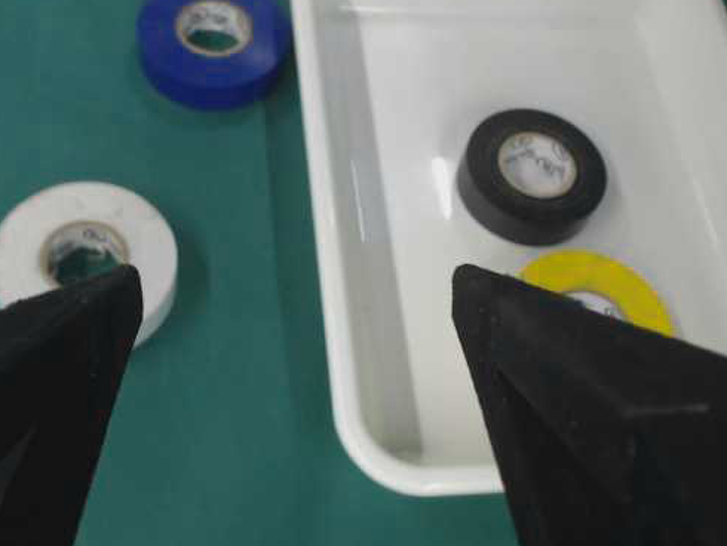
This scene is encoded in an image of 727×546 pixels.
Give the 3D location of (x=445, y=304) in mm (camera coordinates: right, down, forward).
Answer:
(36, 14, 422)

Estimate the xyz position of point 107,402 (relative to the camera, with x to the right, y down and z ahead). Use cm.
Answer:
(-3.7, 1.9, 13.8)

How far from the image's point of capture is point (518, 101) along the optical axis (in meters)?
0.490

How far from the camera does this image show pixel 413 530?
1.225ft

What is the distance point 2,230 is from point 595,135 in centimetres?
28.7

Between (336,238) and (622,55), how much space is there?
0.228 m

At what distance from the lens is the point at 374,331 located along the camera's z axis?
1.336 ft

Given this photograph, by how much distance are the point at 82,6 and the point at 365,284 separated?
20.4cm

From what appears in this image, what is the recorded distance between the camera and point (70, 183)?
1.383ft

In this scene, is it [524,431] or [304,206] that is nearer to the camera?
[524,431]

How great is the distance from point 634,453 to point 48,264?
1.096 feet

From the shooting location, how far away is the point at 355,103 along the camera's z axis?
0.469 meters

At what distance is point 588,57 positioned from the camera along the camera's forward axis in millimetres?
516

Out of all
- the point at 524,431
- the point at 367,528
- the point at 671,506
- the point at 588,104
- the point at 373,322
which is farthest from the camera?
the point at 588,104

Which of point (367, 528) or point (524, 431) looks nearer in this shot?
point (524, 431)

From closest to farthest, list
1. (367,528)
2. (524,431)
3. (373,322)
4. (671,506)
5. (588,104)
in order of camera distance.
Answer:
(671,506) < (524,431) < (367,528) < (373,322) < (588,104)

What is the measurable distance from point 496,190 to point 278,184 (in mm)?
99

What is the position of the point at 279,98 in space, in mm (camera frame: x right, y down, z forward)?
(-41, -85, 467)

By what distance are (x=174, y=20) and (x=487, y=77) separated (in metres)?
0.160

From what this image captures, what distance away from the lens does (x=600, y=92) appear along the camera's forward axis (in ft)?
1.653

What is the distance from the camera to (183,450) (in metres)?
0.372

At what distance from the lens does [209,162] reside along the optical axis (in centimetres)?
44.1

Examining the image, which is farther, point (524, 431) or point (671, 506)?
point (524, 431)
